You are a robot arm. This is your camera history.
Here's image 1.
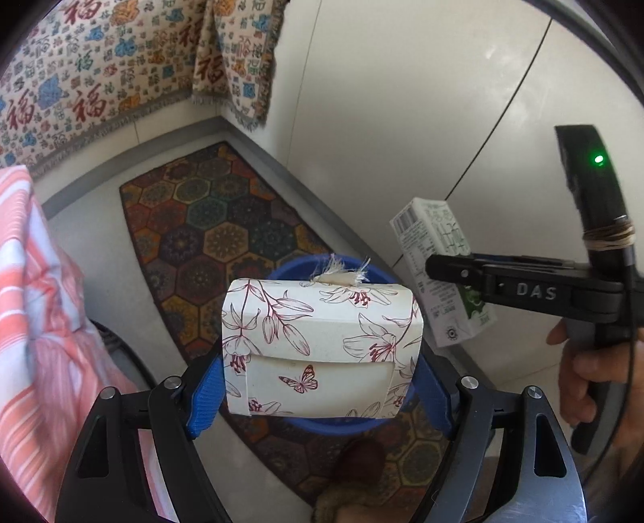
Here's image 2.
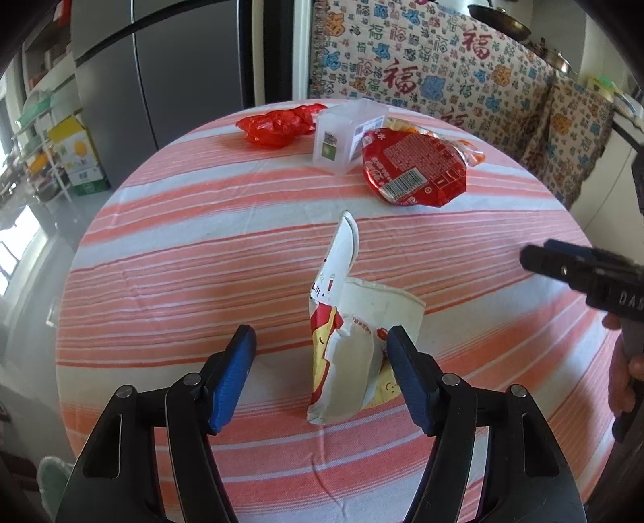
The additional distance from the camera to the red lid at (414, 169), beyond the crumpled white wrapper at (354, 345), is 6.9 cm.
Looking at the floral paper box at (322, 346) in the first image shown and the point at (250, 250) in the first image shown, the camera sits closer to the floral paper box at (322, 346) in the first image shown.
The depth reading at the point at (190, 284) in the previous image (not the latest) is 55.7 cm.
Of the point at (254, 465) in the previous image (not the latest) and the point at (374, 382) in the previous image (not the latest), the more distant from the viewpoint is the point at (254, 465) in the previous image (not the latest).
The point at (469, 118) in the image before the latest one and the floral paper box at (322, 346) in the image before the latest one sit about 41.5 cm from each other.
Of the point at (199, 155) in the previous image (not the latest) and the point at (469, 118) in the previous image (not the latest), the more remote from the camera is the point at (199, 155) in the previous image (not the latest).
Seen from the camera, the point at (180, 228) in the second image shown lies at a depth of 16.2 cm.
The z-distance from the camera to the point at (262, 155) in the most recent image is 22.4 cm.
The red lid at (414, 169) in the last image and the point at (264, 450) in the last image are 20.3 cm apart.
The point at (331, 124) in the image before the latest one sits 48.6 cm from the camera.
